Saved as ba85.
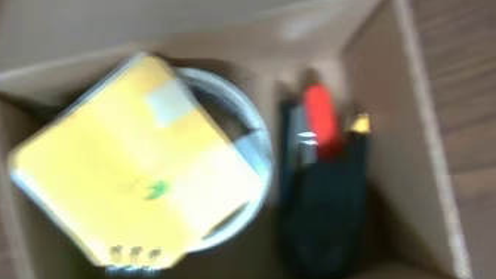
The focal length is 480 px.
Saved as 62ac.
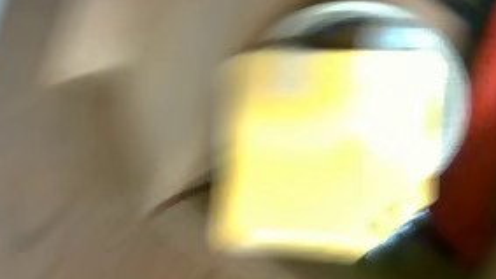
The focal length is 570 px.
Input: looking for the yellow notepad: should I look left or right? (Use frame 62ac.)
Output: right
